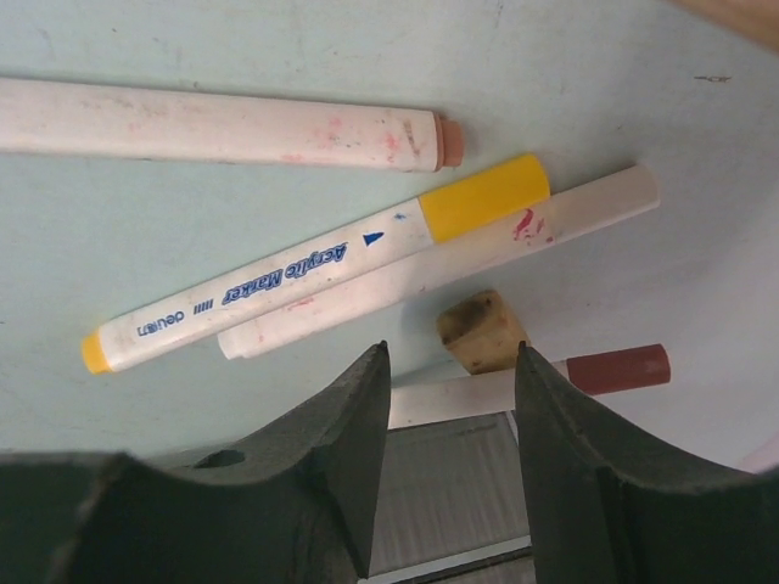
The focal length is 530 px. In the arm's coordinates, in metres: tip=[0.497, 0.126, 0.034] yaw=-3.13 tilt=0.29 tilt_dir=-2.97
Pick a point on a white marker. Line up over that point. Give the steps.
White marker: at (615, 197)
Spot straight below the gripper: (434, 303)
Offset right in the picture: about 0.049 m
Offset up in the picture: about 0.035 m
Picture right, in the arm's axes = (cos(yaw), sin(yaw)) = (cos(-3.13), sin(-3.13)) = (-1.000, -0.012)
Picture up, in the arm's axes = (-sin(yaw), cos(yaw)) = (0.012, -1.000)
Move = offset right * picture right + offset up * picture up = 0.049 * (-1.000, -0.012) + 0.035 * (0.012, -1.000) = (-0.049, -0.036) m
New position = tip + move = (0.497, 0.126) + (-0.049, -0.036) = (0.448, 0.090) m
Length of the move = sqrt((-0.049)^2 + (-0.036)^2) = 0.061 m
Lined up before the move (within 0.02 m)? 0.061 >= 0.02, so no
